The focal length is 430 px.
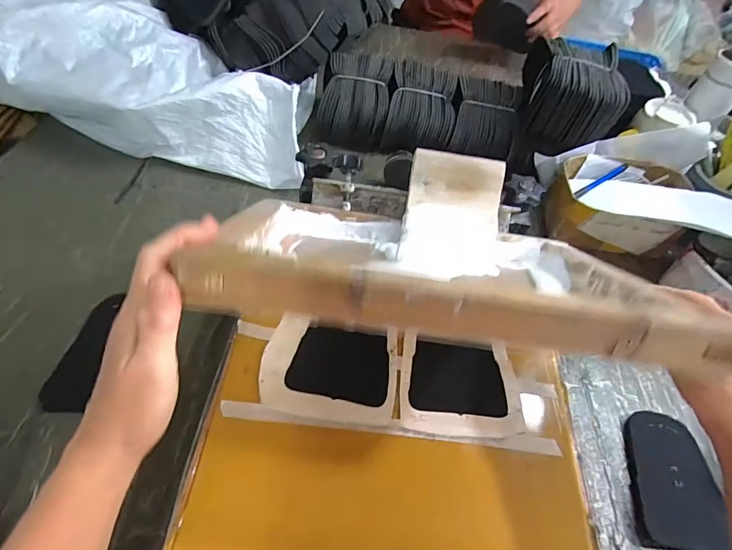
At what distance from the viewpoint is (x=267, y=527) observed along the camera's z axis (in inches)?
13.85

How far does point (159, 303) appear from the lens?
0.238 m

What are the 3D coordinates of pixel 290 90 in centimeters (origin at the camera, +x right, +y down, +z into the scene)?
(-10.9, -26.8, 62.4)

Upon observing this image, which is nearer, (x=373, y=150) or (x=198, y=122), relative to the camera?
(x=198, y=122)

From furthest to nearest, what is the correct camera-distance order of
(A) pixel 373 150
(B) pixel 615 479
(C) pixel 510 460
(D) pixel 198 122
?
(A) pixel 373 150 > (D) pixel 198 122 > (B) pixel 615 479 > (C) pixel 510 460

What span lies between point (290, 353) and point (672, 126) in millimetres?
640

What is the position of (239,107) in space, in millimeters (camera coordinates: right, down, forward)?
(-185, -246, 628)

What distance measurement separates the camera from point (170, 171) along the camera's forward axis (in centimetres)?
66.1

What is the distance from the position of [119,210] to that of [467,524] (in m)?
0.583

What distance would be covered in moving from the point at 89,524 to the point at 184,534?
13.0cm

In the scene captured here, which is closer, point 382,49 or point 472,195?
point 472,195

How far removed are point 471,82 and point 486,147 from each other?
0.417 feet

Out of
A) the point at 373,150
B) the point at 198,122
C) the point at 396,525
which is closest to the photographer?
the point at 396,525

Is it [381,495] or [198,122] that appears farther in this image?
[198,122]

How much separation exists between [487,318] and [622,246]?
0.514 m

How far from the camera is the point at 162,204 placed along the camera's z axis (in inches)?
24.53

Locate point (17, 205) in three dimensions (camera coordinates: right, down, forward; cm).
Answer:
(-46.2, -9.2, 56.9)

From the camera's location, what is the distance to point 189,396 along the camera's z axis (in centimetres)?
46.5

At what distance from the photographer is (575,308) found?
0.256 meters

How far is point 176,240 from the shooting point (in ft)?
0.854

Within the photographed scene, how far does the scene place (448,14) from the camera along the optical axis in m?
1.100

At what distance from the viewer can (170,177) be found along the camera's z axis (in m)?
0.653

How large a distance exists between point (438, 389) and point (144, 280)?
30.2cm
